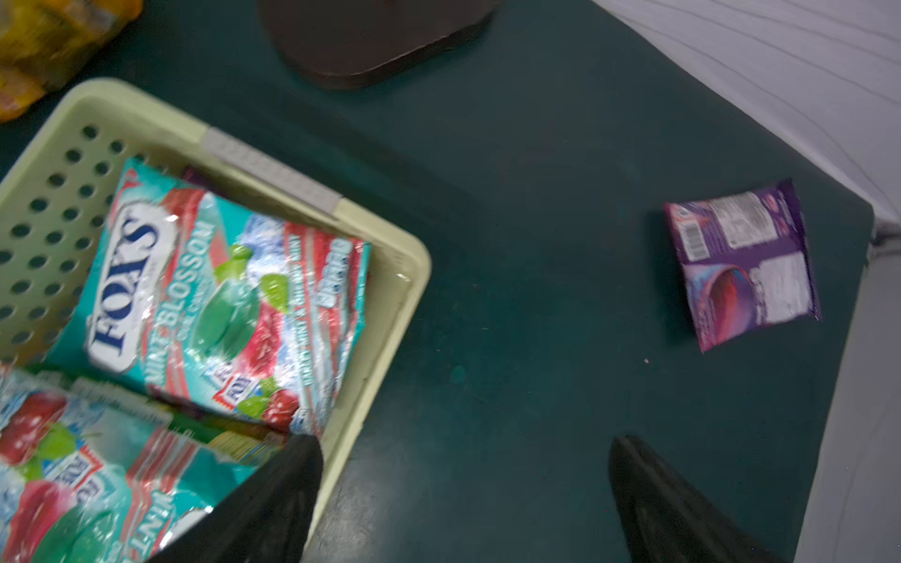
how much do we translate the arm in the plane normal to the approach direction to target the basket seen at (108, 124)
In the plane perpendicular to the gripper's axis, the tool must move to align with the basket by 20.5 cm left and 7.9 cm up.
To get my fingers lined up with the purple candy bag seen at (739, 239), which way and how far do I move sideways?
The lateral offset of the purple candy bag from the gripper fingertips is 27.3 cm right.
Please estimate how far the purple candy bag lies ahead of the gripper tips along its pointing axis.
The approach-axis offset between the TCP and the purple candy bag is 23.3 cm.
Need depth of the basket from the camera.
From where the picture was taken, the basket is about 18.1 cm away.
